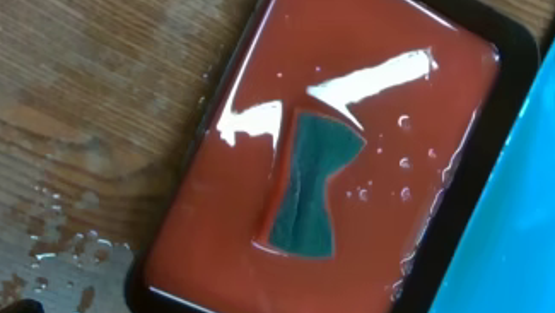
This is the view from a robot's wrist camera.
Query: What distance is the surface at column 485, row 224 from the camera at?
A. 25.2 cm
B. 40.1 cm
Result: B
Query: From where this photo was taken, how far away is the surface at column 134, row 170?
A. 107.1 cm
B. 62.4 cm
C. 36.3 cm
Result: C
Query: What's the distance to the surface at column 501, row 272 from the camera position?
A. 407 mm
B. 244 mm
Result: A
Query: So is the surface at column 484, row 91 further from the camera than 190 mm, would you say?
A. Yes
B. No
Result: A
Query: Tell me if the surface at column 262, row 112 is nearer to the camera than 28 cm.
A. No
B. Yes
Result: A
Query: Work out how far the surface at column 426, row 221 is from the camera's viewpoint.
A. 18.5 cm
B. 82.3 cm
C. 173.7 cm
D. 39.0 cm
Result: D
